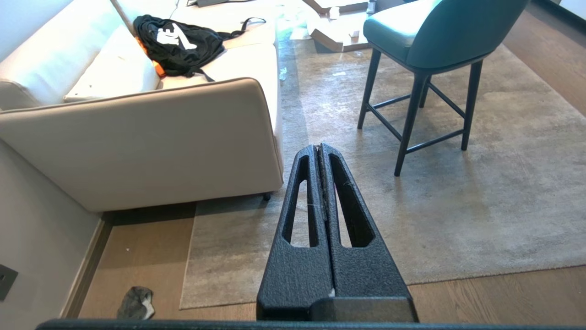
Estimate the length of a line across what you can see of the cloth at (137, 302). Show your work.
True size: about 11.1 cm
Endpoints: (121, 302), (152, 302)
Size in the image = 152 - 121 = 31 px
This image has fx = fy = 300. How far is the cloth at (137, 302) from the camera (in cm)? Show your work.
Distance from the camera = focal length * true size / size in the image = 300 * 11.1 / 31 = 107.4 cm
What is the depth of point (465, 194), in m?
1.28
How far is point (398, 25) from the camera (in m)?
1.07
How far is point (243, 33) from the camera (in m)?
1.63
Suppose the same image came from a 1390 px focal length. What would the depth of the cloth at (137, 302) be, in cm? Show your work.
Distance from the camera = focal length * true size / size in the image = 1390 * 11.1 / 31 = 497.7 cm
